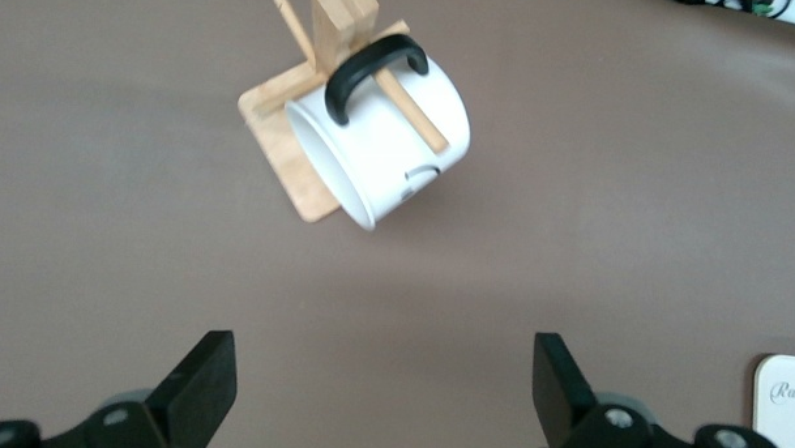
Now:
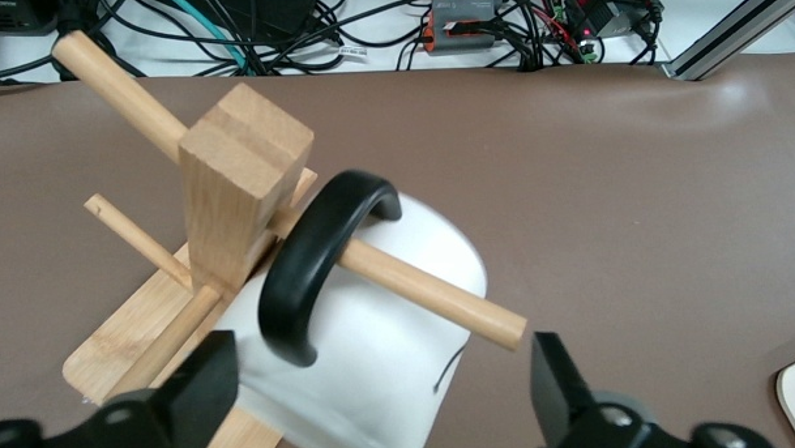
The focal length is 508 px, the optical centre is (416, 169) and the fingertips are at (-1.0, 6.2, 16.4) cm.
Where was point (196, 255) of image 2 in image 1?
[316, 50]
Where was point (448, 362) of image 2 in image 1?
[423, 164]
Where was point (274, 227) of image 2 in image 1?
[351, 49]
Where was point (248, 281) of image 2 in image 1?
[332, 73]
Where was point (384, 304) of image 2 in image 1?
[395, 114]
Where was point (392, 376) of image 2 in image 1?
[387, 154]
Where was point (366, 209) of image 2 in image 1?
[397, 57]
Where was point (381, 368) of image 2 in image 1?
[383, 147]
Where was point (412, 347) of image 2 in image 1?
[404, 144]
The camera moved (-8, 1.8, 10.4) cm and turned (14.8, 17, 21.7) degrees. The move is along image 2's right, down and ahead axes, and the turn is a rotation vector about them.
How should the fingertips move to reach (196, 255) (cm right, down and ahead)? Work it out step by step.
Match in image 1: (316, 50)
Lens distortion: small
Without the rotation = (316, 50) rotated by (-14.8, -17, -21.7) degrees = (134, 255)
Disparity in x = 134 - 196 = -62 px
Pixels from centre = 134 - 416 = -282 px
Depth = (focal length × move right - pixels from centre × move ahead) / disparity = (508 × (-8) - (-282) × 10.4) / (-62) = (-4064 - (-2932.8)) / (-62) = -1131.2 / (-62) = 18.2 cm
Right of the camera = (x - centre x) × depth / focal length = (196 - 416) × 18.2 / 508 = -7.9 cm
Down from the camera = (y - centre y) × depth / focal length = (255 - 169) × 18.2 / 508 = 3.1 cm
From the fingertips = (right, down, depth) - fingertips = (-7.9, 3.1, 18.2) - (-1.0, 6.2, 16.4) = (-6.9, -3.1, 1.8) cm
If I closed now, would that point be between the fingertips? no
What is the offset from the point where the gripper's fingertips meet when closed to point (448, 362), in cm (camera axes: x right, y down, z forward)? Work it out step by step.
Match in image 1: (423, 164)
Lens distortion: small
Without the rotation = (423, 164) rotated by (-14.8, -17, -21.7) degrees = (293, 326)
Disparity in x = 293 - 448 = -155 px
Pixels from centre = 293 - 416 = -123 px
Depth = (focal length × move right - pixels from centre × move ahead) / disparity = (508 × (-8) - (-123) × 10.4) / (-155) = (-4064 - (-1279.2)) / (-155) = -2784.8 / (-155) = 18.0 cm
Right of the camera = (x - centre x) × depth / focal length = (448 - 416) × 18.0 / 508 = 1.1 cm
Down from the camera = (y - centre y) × depth / focal length = (362 - 169) × 18.0 / 508 = 6.8 cm
From the fingertips = (right, down, depth) - fingertips = (1.1, 6.8, 18.0) - (-1.0, 6.2, 16.4) = (2.1, 0.6, 1.6) cm
If I closed now, would that point be between the fingertips? maybe
